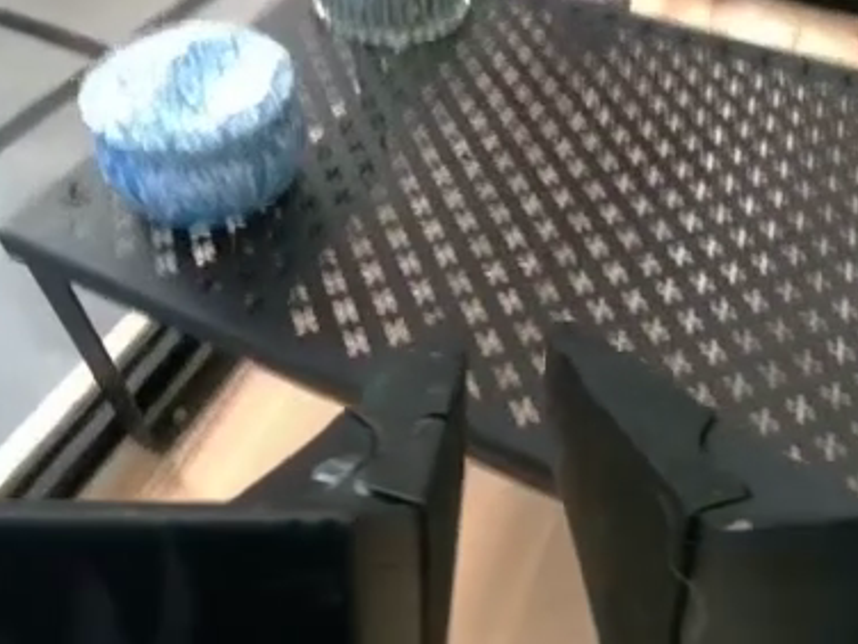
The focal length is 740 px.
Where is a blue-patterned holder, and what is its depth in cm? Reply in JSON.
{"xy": [190, 106], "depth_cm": 20.4}
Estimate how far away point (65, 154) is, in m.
1.720
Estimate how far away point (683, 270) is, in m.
0.219
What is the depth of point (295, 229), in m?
0.225
